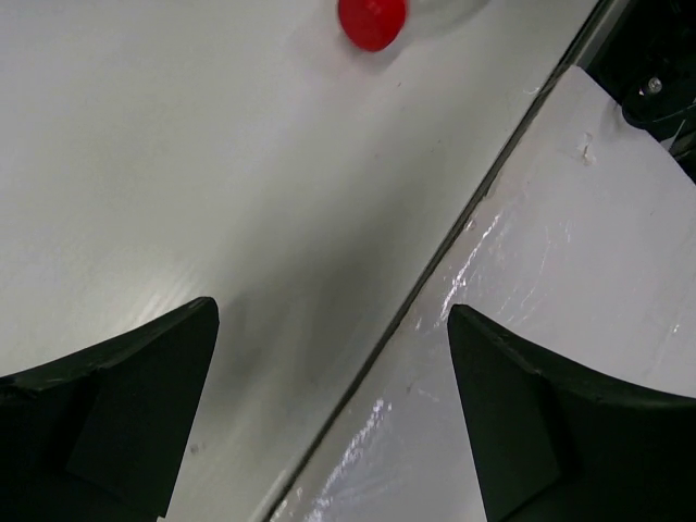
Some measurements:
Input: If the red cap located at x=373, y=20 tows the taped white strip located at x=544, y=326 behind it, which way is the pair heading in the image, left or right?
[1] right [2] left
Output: 2
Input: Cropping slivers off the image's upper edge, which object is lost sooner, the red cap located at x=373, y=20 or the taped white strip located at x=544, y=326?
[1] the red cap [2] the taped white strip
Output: 1
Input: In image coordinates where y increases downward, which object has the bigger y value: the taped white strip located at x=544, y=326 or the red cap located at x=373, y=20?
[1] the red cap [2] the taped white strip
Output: 2
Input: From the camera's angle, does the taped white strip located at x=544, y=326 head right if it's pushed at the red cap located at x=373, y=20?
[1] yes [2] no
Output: 2
